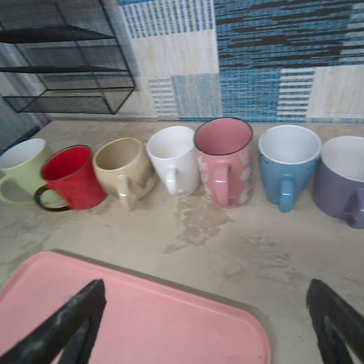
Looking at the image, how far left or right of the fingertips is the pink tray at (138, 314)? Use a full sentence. The left/right displacement of the pink tray at (138, 314) relative to the tool tip is 8.5 cm left.
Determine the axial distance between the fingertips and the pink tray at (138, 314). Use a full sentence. The gripper's remaining advance to be level with the pink tray at (138, 314) is 10.4 cm.
